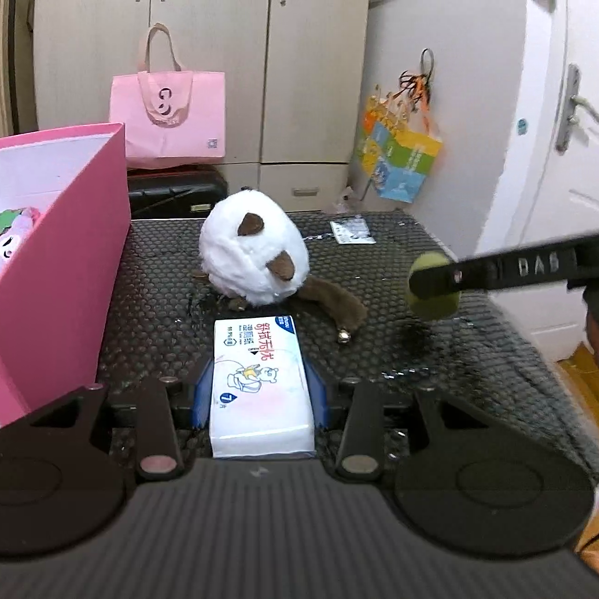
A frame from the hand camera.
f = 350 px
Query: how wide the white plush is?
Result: 6.8cm.
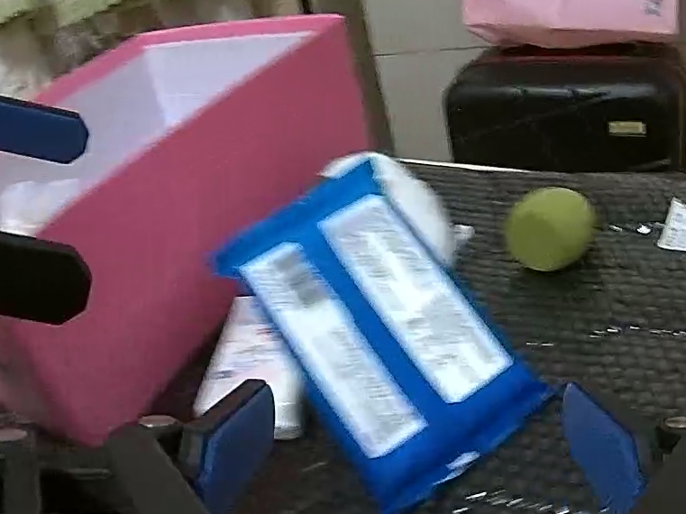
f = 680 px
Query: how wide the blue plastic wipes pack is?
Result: 7.1cm.
